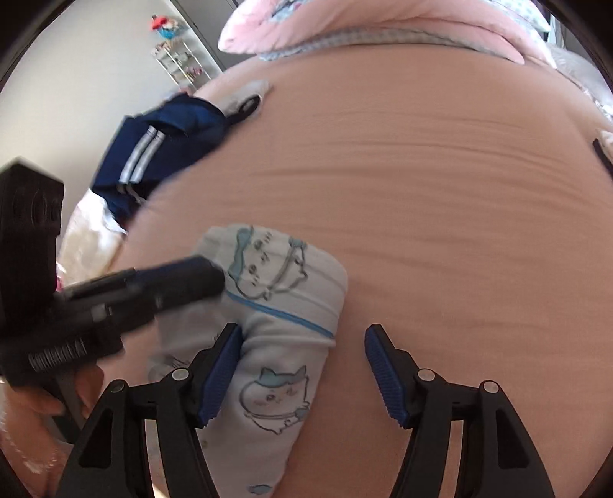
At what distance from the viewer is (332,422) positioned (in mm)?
100

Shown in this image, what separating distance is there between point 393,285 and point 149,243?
28.3 cm

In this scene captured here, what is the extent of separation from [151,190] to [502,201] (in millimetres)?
465

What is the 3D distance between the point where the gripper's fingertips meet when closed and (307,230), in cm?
7.1

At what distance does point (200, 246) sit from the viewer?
5.19 inches

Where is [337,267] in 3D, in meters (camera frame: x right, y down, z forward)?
(0.015, 0.001, 0.111)

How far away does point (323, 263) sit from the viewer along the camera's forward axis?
108mm

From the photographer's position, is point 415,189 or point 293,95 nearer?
point 415,189

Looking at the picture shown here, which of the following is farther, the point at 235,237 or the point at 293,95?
the point at 293,95

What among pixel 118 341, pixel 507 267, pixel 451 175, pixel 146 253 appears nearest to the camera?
pixel 118 341

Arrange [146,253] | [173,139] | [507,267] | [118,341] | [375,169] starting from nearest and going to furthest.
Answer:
[118,341] → [507,267] → [375,169] → [146,253] → [173,139]

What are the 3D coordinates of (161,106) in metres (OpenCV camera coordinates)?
(-0.244, -0.267, 0.272)

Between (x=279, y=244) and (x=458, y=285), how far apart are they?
0.097 meters

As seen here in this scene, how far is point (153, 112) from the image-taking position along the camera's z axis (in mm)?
269

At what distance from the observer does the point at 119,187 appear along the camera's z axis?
10.81 inches

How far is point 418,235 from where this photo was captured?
132mm

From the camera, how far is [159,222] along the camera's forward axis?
0.874 ft

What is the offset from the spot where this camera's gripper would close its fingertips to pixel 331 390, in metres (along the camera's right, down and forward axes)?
(0.012, 0.028, -0.020)

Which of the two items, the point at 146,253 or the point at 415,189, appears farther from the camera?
the point at 146,253

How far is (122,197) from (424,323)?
0.419 meters

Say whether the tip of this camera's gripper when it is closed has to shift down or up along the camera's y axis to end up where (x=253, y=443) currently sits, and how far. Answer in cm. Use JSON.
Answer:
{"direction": "down", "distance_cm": 4.5}

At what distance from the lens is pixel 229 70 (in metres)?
0.839

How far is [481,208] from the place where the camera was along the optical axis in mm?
122

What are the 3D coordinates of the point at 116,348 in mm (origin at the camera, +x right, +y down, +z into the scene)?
(-74, 32, 65)

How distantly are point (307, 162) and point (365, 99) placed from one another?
0.138m

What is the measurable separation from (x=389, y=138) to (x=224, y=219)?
0.171 metres

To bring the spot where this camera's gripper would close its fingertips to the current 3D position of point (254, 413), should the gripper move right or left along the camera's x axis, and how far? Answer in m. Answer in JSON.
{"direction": "left", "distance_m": 0.024}
